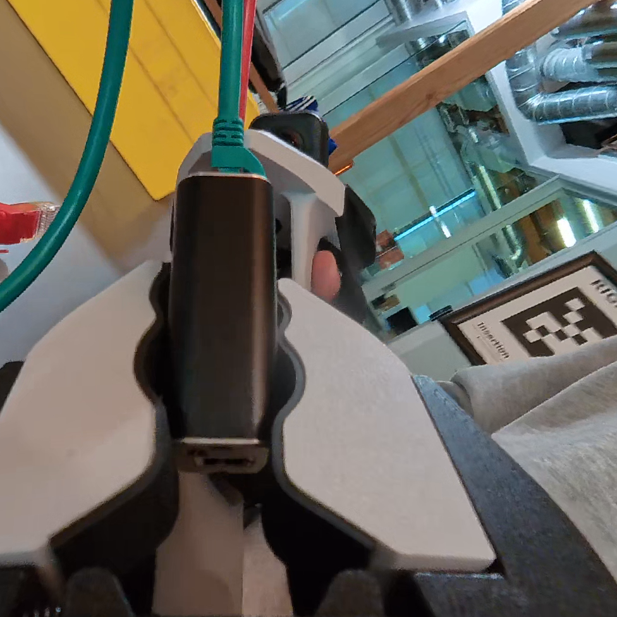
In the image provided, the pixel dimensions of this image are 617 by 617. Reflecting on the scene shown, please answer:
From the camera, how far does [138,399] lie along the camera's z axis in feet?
0.269

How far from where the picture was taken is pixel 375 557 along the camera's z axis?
6.5 centimetres

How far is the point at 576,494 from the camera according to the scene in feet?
0.911

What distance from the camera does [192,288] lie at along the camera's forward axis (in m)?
0.097

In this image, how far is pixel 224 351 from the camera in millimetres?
94

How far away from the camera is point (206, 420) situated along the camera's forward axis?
0.296 ft

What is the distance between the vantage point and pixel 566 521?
0.236 ft

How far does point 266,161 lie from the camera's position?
0.491 feet

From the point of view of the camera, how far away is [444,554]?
67 millimetres
